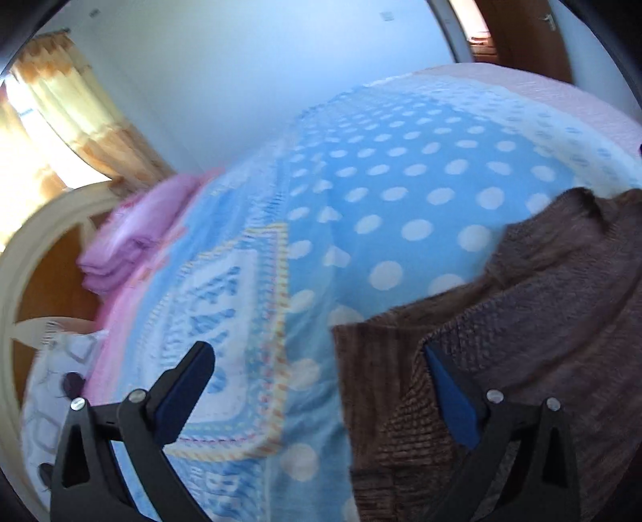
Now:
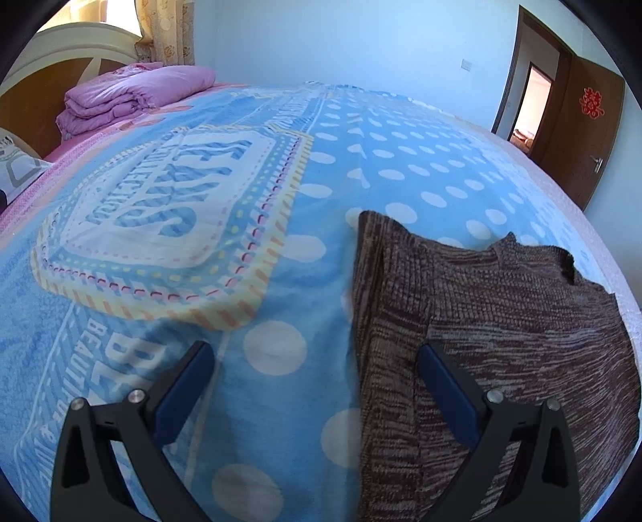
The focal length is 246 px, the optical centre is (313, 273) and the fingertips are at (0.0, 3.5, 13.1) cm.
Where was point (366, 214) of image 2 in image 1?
[332, 331]
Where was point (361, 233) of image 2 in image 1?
[336, 350]
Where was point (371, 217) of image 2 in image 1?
[338, 333]
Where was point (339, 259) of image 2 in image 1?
[330, 374]
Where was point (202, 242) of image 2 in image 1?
[236, 392]
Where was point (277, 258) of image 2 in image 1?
[286, 392]
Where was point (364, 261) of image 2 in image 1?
[341, 380]
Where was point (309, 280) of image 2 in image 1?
[311, 405]
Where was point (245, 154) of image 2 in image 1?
[239, 284]
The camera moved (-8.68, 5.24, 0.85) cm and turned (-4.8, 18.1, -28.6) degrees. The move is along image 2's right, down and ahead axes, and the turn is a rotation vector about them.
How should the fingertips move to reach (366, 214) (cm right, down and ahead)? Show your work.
Same point in image 1: (332, 331)
Lens distortion: small
Without the rotation = (332, 331) rotated by (4.8, -18.1, 28.6) degrees = (230, 295)
Parallax in x = 230 - 366 = -136 px
Pixels from centre = 230 - 313 = -83 px
Depth = (focal length * move right - pixels from centre * move ahead) / parallax = (246 * (-8.68) - (-83) * 0.85) / (-136) = (-2135.28 - (-70.55)) / (-136) = -2064.73 / (-136) = 15.2 cm
Right of the camera ~ 3.4 cm
Down from the camera ~ -3.8 cm
From the fingertips = (right, down, depth) - fingertips = (3.4, -3.8, 15.2) - (0.0, 3.5, 13.1) = (3.4, -7.3, 2.1) cm
Is that point where the fingertips would close? no
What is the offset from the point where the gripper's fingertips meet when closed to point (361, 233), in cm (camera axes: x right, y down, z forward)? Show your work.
Same point in image 1: (336, 350)
Lens distortion: small
Without the rotation = (336, 350) rotated by (4.8, -18.1, 28.6) degrees = (225, 314)
Parallax in x = 225 - 361 = -136 px
Pixels from centre = 225 - 313 = -88 px
Depth = (focal length * move right - pixels from centre * move ahead) / parallax = (246 * (-8.68) - (-88) * 0.85) / (-136) = (-2135.28 - (-74.8)) / (-136) = -2060.48 / (-136) = 15.2 cm
Right of the camera = (x - centre x) * depth / focal length = (361 - 313) * 15.2 / 246 = 3.0 cm
Down from the camera = (y - centre y) * depth / focal length = (233 - 273) * 15.2 / 246 = -2.5 cm
From the fingertips = (right, down, depth) - fingertips = (3.0, -2.5, 15.2) - (0.0, 3.5, 13.1) = (3.0, -6.0, 2.1) cm
Is that point where the fingertips would close? no
